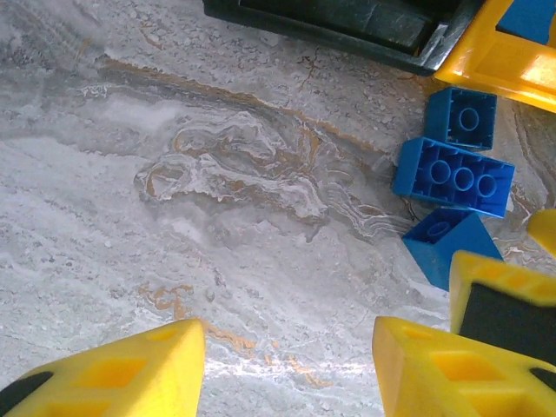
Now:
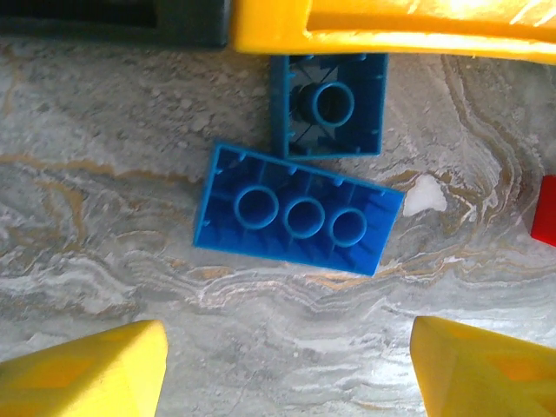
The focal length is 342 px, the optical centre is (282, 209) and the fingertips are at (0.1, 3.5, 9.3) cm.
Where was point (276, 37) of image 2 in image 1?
[460, 73]
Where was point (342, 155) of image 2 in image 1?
[472, 144]
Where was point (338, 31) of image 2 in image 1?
[486, 76]
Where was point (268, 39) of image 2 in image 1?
[456, 73]
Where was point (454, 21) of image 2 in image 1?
[538, 84]
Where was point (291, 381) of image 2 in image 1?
[400, 314]
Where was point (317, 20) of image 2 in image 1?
[480, 68]
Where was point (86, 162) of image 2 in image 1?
[327, 124]
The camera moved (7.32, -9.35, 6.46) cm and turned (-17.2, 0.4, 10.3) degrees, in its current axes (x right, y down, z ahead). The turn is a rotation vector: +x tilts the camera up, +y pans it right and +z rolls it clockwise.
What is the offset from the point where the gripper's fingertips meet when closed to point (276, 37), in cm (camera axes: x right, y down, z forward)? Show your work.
Match in image 1: (460, 73)
Lens distortion: small
Without the rotation = (460, 73) rotated by (17.2, -0.4, -10.3) degrees = (451, -105)
Shift in x = 451 - 276 = 175 px
Pixels from centre = 451 - 282 = 169 px
Depth = (focal length · move right - pixels from centre · move ahead) / shift = (342 · 7.32 - 169 · 6.46) / 175 = (2503.44 - 1091.74) / 175 = 1411.7 / 175 = 8.1 cm
Right of the camera = (x - centre x) · depth / focal length = (276 - 282) · 8.1 / 342 = -0.1 cm
Down from the camera = (y - centre y) · depth / focal length = (37 - 209) · 8.1 / 342 = -4.1 cm
From the fingertips = (right, down, depth) - fingertips = (-0.1, -4.1, 8.1) - (0.1, 3.5, 9.3) = (-0.2, -7.6, -1.2) cm
Between the fingers? no
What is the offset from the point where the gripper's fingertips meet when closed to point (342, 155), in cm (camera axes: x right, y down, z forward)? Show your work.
Match in image 1: (472, 144)
Lens distortion: small
Without the rotation = (472, 144) rotated by (17.2, -0.4, -10.3) degrees = (467, -11)
Shift in y = -11 - 155 = -166 px
Pixels from centre = -11 - 209 = -220 px
Depth = (focal length · move down - pixels from centre · move ahead) / shift = (342 · (-9.35) - (-220) · 6.46) / (-166) = (-3197.7 - (-1421.2)) / (-166) = -1776.5 / (-166) = 10.7 cm
Right of the camera = (x - centre x) · depth / focal length = (342 - 282) · 10.7 / 342 = 1.9 cm
Down from the camera = (y - centre y) · depth / focal length = (155 - 209) · 10.7 / 342 = -1.7 cm
From the fingertips = (right, down, depth) - fingertips = (1.9, -1.7, 10.7) - (0.1, 3.5, 9.3) = (1.8, -5.2, 1.4) cm
Between the fingers? no
